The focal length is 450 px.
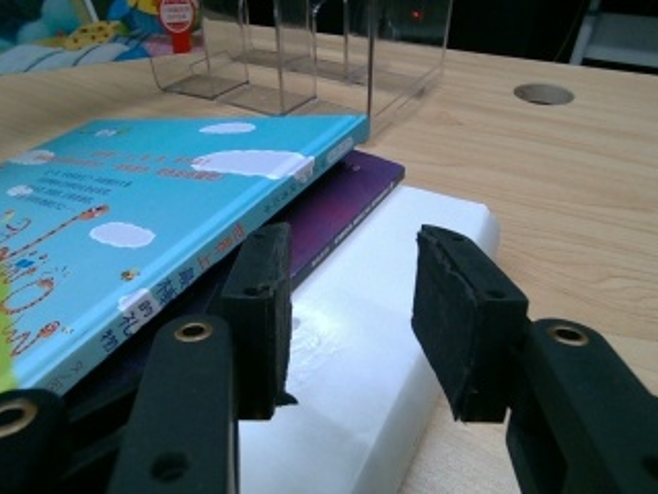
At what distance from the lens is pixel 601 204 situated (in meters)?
0.271

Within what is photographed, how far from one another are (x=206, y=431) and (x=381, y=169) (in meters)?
0.183

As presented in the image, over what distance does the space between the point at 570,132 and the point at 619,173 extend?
61mm

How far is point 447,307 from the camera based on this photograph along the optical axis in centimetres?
8.8

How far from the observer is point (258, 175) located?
0.599 feet

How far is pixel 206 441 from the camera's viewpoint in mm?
51

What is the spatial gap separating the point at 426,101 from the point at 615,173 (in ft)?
0.529

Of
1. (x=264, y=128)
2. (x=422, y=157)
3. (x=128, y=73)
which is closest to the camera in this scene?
(x=264, y=128)

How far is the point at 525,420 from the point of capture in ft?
0.243

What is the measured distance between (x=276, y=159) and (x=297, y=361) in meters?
0.089

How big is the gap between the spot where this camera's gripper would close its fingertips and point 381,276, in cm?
6.5

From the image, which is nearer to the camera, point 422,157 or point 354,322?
point 354,322

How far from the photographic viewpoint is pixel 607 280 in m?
0.223

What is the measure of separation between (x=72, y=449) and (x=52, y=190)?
0.212m

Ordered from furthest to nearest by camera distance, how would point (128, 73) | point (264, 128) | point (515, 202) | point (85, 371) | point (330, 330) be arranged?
point (128, 73) > point (515, 202) > point (264, 128) > point (330, 330) > point (85, 371)

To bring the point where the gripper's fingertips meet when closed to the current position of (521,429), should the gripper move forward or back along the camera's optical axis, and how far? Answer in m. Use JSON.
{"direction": "back", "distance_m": 0.038}

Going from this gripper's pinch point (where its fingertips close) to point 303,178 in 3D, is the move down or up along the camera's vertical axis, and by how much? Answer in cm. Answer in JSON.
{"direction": "up", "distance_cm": 3.7}

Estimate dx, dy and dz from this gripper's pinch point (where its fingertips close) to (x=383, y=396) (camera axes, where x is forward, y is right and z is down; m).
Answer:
(0.025, 0.011, 0.038)

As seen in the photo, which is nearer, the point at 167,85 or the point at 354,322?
the point at 354,322

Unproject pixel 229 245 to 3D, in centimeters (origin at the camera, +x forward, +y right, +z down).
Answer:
(15.6, -3.5, 0.0)

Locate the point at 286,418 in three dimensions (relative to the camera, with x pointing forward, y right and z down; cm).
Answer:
(13.2, -1.3, 5.1)

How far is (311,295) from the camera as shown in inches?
6.64

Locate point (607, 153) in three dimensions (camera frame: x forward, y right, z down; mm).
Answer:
(317, 196, -66)

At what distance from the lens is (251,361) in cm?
7.7

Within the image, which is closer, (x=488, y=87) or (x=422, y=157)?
(x=422, y=157)

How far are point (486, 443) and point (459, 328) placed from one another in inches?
4.11

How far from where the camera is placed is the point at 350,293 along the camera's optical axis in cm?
17.0
